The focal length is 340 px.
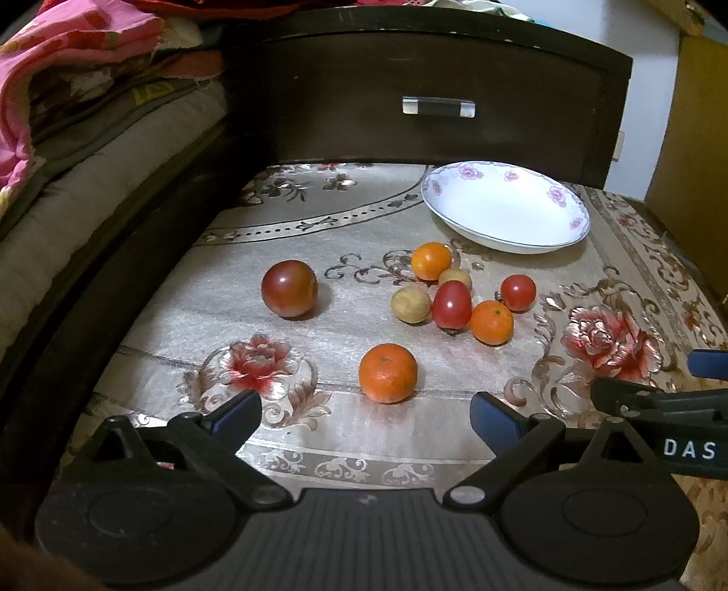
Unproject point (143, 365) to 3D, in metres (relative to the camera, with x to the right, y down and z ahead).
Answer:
(-0.166, 0.038, 0.212)

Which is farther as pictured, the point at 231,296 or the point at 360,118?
the point at 360,118

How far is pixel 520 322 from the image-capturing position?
239 millimetres

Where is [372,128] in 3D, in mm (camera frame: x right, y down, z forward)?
(9, -244, 396)

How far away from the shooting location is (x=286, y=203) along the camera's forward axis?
14.74 inches

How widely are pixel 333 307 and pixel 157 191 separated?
0.219 m

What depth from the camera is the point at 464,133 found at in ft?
1.263

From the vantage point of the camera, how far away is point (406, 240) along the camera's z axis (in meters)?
0.314

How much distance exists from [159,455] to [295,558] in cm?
6.0

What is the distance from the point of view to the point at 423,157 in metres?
0.417

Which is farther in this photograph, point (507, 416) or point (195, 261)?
point (195, 261)

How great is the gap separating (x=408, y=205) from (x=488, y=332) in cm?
20.2

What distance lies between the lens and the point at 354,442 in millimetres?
180

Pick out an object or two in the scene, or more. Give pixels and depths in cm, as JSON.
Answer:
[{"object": "floral tablecloth", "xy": [319, 327], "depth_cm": 24.1}, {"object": "small red tomato", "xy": [518, 291], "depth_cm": 23.4}, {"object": "empty white floral plate", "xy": [505, 207], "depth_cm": 34.1}, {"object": "lone orange mandarin", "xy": [388, 373], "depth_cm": 18.4}, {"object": "dark red tomato", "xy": [288, 289], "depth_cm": 22.6}]

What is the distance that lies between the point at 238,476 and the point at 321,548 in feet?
0.094

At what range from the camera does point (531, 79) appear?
1.018 feet

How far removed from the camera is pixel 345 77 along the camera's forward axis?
34.5cm

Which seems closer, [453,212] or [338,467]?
[338,467]
